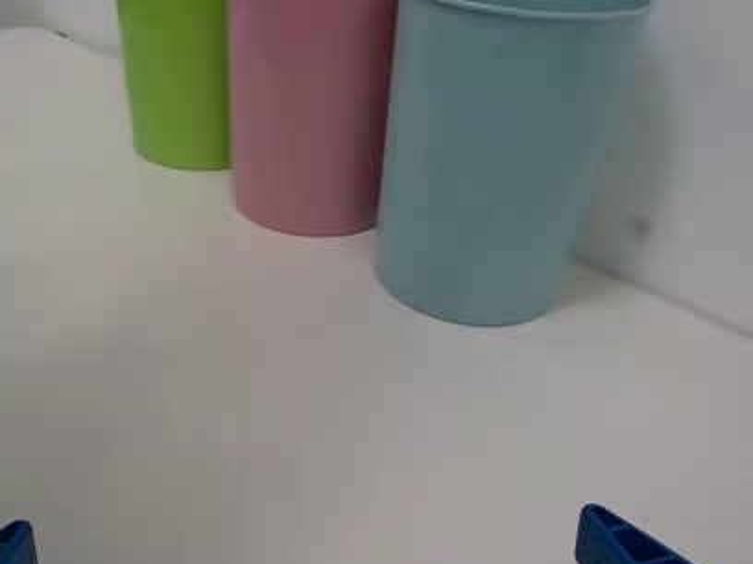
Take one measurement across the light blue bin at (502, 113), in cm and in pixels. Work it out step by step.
True size ~ 14.1 cm
Edges: (388, 135), (602, 151)
Size in pixels = sqrt((602 - 388)**2 + (151 - 135)**2) = 215 px
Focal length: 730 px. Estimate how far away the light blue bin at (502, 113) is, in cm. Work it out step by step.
Depth = focal length * true size / size in pixels = 730 * 14.1 / 215 = 47.9 cm
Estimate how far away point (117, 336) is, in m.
0.508
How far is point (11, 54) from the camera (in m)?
0.995
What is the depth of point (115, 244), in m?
0.604
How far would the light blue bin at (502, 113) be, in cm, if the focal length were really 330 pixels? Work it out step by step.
Depth = focal length * true size / size in pixels = 330 * 14.1 / 215 = 21.6 cm
